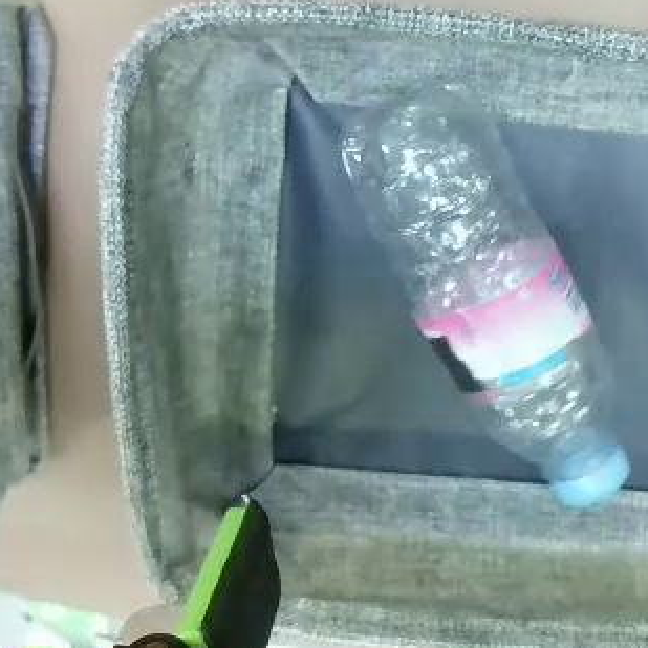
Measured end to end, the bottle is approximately 17 centimetres.
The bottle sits 25 centimetres from the camera.
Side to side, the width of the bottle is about 5 centimetres.
